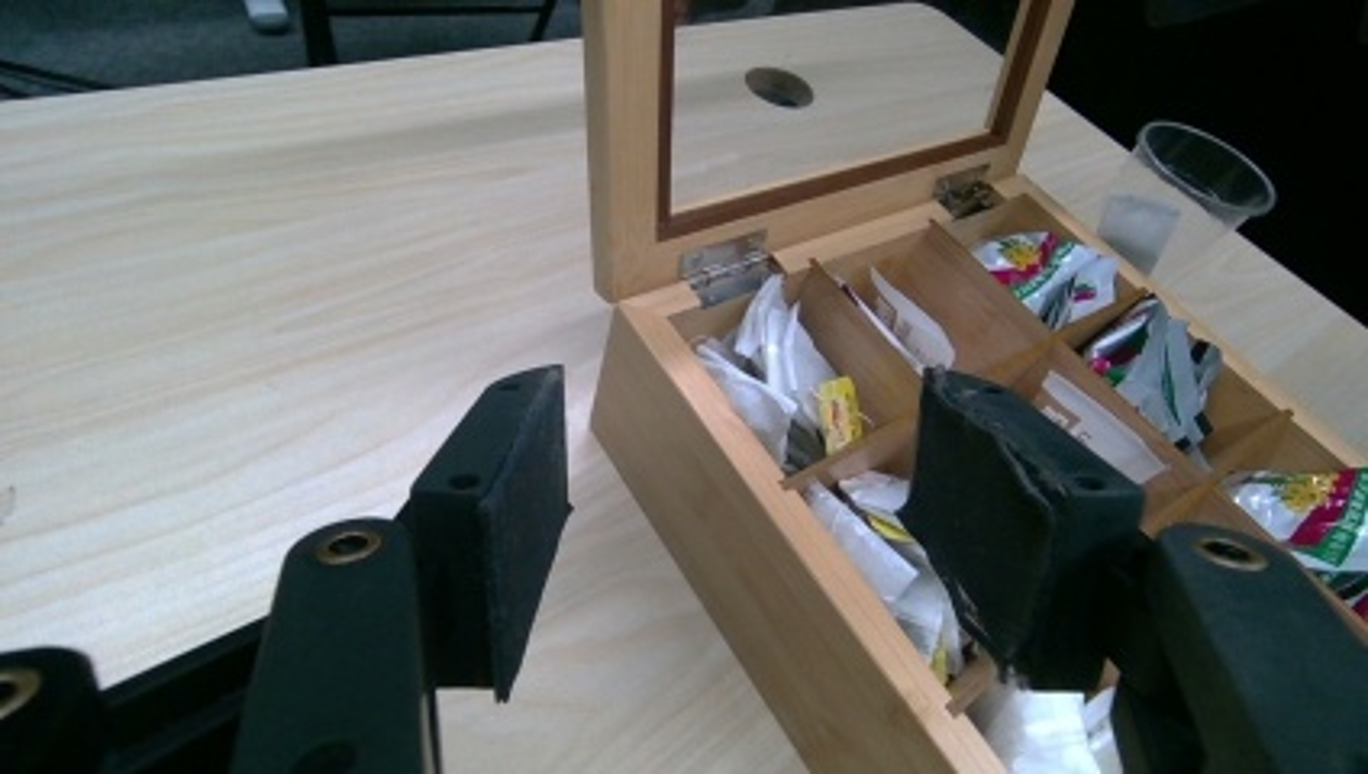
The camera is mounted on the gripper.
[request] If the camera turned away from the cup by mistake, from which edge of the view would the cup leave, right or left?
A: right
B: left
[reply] A
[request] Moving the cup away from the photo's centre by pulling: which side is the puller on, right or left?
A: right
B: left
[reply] A
